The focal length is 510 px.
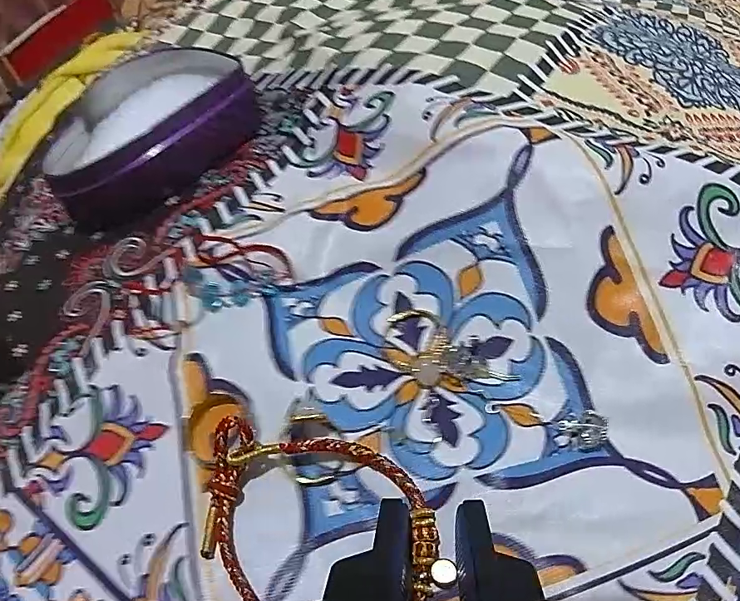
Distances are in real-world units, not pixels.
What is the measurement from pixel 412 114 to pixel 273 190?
0.060 metres

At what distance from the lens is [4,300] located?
0.184 meters

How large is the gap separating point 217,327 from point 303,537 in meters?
0.073

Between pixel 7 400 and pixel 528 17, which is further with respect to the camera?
pixel 528 17

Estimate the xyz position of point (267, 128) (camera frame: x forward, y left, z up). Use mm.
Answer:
(227, 48, 81)

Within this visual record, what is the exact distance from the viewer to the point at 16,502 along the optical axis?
12.9 cm

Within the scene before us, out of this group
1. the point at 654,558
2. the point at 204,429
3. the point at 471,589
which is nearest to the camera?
the point at 471,589

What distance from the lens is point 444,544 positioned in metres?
0.113

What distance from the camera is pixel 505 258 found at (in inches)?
5.99

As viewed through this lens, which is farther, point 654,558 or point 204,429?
point 204,429

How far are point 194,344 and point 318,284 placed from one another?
0.144ft

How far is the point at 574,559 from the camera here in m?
0.107

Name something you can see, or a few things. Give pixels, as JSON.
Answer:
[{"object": "tin", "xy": [149, 116]}, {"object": "red-and-gold braided bracelet", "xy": [323, 453]}]

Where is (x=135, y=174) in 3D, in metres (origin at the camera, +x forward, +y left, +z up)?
(0.192, 0.096, 0.055)

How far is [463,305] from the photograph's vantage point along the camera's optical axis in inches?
6.00

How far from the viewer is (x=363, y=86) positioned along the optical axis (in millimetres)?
204

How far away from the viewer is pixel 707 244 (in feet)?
0.445
